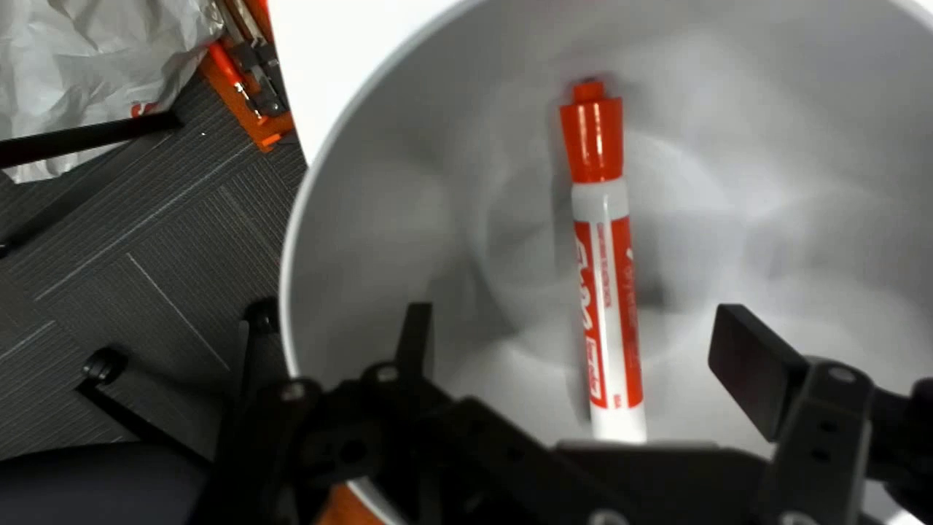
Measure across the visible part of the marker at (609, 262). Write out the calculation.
Real span: about 1.7 cm
Edges: (578, 265), (633, 260)
Span in the image = sqrt((633 - 578)^2 + (265 - 260)^2) = 55 px
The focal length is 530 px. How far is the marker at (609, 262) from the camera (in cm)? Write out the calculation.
Depth = focal length * real span / span in the image = 530 * 1.7 / 55 = 16.4 cm
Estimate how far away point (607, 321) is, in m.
0.172
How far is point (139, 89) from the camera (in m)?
0.774
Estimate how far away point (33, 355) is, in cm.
109.8
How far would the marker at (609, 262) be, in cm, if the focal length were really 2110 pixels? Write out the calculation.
Depth = focal length * real span / span in the image = 2110 * 1.7 / 55 = 65.2 cm
